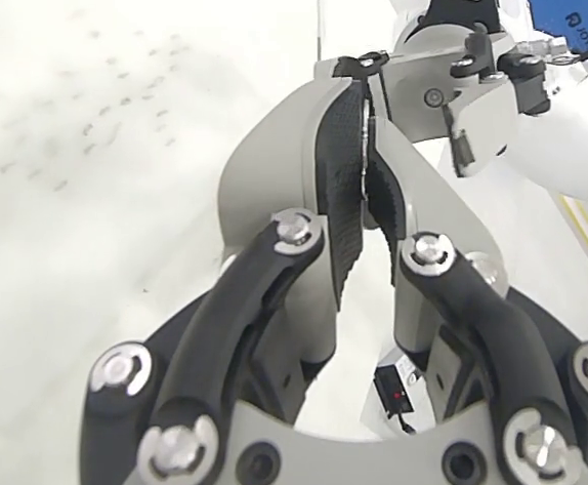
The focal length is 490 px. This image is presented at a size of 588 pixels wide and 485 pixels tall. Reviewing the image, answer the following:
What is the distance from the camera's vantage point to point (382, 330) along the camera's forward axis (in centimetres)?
42.4

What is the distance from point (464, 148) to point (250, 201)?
0.087 metres

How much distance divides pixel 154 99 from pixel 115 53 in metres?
0.034

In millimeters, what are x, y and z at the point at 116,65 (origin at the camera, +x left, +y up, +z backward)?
(103, 100, -282)

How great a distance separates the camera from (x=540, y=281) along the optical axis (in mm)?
2684

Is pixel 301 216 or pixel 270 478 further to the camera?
pixel 301 216

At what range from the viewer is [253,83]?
0.364 meters

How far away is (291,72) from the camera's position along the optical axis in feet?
1.321

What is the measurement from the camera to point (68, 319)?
0.246 m

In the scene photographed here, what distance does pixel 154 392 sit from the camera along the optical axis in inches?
3.21

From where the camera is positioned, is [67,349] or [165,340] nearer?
[165,340]

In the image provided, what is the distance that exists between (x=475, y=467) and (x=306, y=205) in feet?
0.181

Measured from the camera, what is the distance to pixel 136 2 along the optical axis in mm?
300

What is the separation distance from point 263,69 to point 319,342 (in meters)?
0.314

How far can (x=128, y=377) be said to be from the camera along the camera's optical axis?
3.23 inches

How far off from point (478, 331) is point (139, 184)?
9.31 inches

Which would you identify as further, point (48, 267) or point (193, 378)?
point (48, 267)

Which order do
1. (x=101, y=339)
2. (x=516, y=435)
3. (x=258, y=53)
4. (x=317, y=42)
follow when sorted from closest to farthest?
(x=516, y=435)
(x=101, y=339)
(x=258, y=53)
(x=317, y=42)

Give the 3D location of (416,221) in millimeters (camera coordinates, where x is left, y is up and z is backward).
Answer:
(-25, 4, -101)

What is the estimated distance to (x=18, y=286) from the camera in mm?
233

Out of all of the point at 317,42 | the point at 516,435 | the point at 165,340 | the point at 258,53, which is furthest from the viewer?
the point at 317,42

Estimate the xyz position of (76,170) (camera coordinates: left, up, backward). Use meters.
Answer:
(0.107, 0.036, -0.256)
